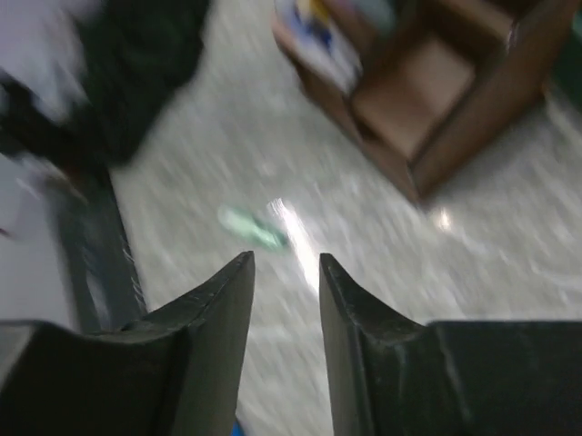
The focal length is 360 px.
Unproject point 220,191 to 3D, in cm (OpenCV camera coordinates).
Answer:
(-9.3, -3.0, 43.0)

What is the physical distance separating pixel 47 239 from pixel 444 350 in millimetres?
654

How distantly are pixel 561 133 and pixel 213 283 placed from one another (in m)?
0.324

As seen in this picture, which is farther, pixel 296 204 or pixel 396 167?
pixel 296 204

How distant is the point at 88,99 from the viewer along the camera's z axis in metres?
0.530

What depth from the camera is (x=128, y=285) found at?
459mm

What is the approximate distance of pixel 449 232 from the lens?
318 mm

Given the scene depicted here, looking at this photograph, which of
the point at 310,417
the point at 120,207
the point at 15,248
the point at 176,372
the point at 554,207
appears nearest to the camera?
the point at 176,372

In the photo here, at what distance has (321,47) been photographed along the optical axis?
30.8 centimetres

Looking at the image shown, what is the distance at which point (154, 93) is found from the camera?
48.7 cm

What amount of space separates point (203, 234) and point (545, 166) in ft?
1.156

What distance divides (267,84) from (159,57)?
172 millimetres

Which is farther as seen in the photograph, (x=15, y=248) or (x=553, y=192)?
(x=15, y=248)

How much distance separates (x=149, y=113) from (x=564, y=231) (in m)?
0.491

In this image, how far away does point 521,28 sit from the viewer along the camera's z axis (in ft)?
0.645

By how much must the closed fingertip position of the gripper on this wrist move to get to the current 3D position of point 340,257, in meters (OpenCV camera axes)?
(0.047, 0.022, 0.205)

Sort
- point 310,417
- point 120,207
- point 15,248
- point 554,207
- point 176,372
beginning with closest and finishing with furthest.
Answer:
point 176,372
point 554,207
point 310,417
point 120,207
point 15,248

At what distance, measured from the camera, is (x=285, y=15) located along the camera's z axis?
29.7 centimetres

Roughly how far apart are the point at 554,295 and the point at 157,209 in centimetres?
43.5

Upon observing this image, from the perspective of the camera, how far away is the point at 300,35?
304 millimetres

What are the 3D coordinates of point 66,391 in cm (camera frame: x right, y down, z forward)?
(-2.6, 1.9, 3.9)

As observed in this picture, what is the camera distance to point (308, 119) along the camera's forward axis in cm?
39.9

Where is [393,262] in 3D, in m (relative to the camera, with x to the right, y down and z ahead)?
(0.089, 0.044, 0.332)

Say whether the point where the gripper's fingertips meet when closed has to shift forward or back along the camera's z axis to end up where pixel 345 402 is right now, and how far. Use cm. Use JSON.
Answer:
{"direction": "back", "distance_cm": 7.7}

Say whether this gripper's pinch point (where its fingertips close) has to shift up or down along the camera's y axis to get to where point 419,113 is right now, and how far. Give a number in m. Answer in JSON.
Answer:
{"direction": "up", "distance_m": 0.094}

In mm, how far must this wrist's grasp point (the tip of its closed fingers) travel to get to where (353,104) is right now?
180

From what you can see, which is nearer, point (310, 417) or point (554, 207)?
point (554, 207)
